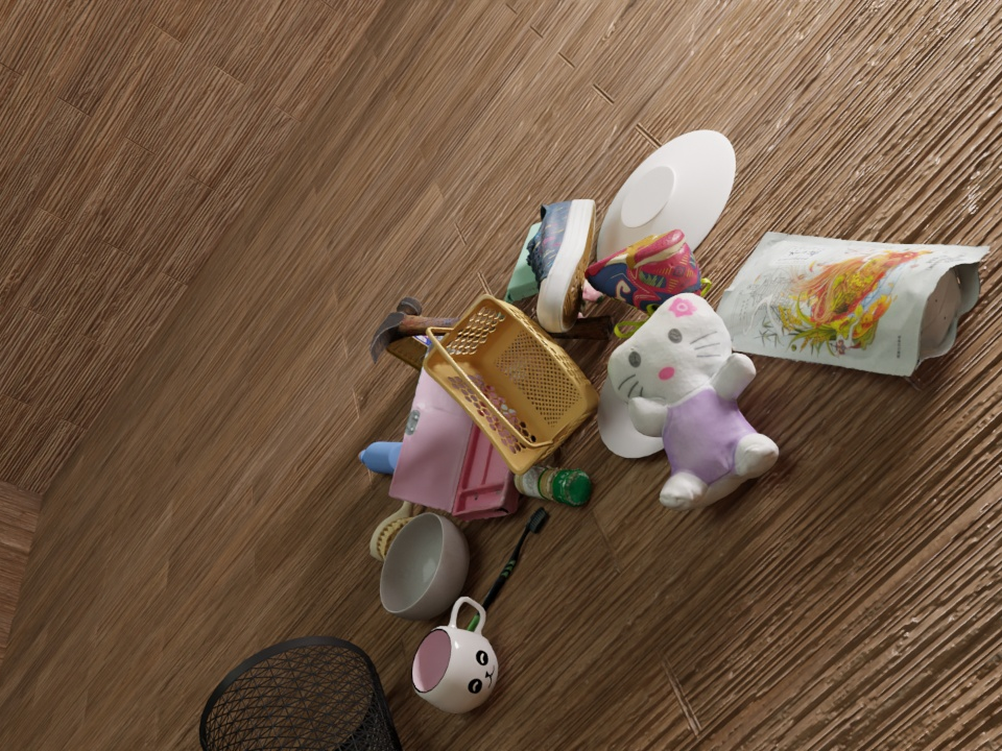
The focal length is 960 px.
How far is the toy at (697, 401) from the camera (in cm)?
92.8
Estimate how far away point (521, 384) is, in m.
1.04
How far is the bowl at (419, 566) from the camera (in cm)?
119.6
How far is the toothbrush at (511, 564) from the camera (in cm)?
111.9
